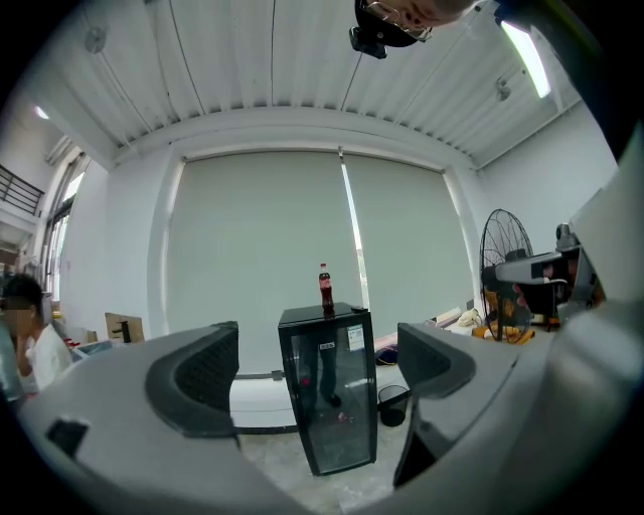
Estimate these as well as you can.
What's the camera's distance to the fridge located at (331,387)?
50.9 centimetres
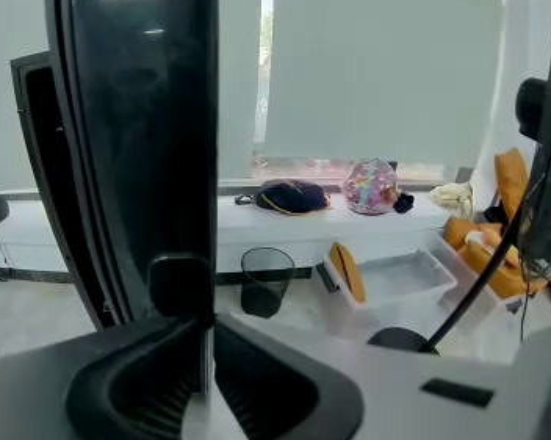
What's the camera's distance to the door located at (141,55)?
6.1 centimetres
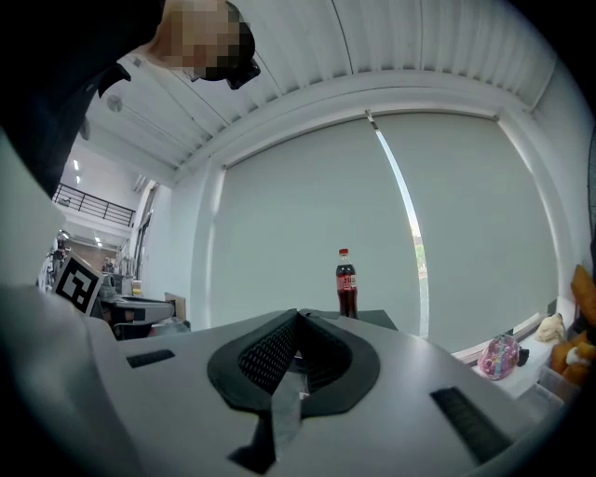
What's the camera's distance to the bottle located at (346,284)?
38.1 centimetres
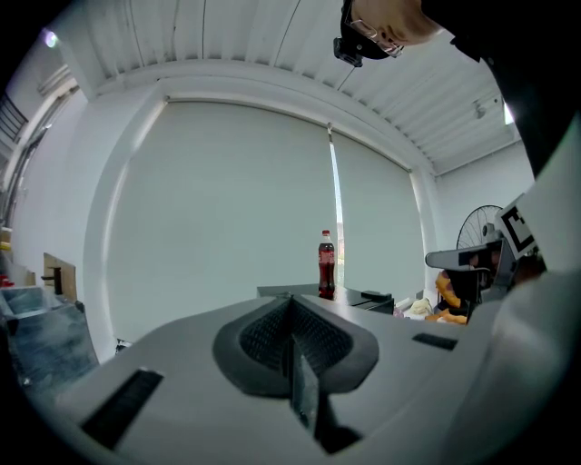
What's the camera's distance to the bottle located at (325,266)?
47.5 centimetres
